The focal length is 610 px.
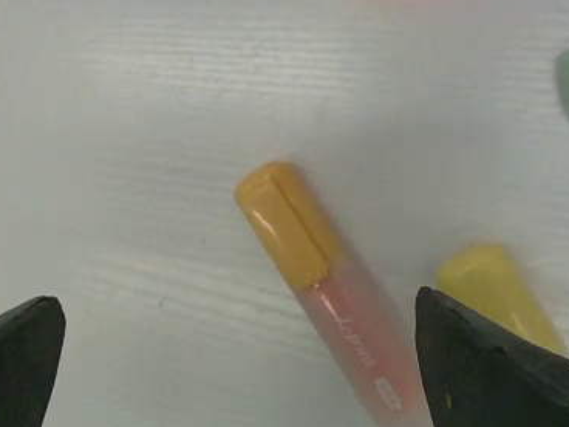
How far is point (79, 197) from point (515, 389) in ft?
0.669

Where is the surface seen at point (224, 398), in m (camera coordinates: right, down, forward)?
(-0.024, 0.075, 0.246)

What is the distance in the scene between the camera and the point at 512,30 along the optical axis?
201 millimetres

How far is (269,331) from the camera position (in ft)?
0.777

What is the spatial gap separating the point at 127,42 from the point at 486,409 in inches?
7.59

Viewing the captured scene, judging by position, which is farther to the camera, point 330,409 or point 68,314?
point 68,314

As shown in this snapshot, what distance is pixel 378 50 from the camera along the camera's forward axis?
0.213 metres

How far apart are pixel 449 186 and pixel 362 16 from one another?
6.6 cm

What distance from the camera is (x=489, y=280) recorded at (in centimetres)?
19.6

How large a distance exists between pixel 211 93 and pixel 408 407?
0.135 meters

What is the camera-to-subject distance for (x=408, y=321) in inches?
8.71

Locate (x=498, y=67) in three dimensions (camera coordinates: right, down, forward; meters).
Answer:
(0.070, -0.048, 0.203)

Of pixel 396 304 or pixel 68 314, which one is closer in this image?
pixel 396 304

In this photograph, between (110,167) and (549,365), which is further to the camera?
(110,167)

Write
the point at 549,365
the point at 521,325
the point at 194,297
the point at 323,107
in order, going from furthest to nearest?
the point at 194,297, the point at 323,107, the point at 521,325, the point at 549,365

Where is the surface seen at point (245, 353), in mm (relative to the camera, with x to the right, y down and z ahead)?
(-16, 56, 241)

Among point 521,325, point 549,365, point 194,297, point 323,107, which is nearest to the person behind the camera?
point 549,365

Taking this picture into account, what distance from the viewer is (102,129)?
0.805 ft

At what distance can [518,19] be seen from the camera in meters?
0.200

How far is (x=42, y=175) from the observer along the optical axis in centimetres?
25.6

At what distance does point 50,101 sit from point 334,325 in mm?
148

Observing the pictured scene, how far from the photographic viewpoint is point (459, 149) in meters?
0.210

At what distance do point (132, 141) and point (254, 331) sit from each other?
0.294 ft
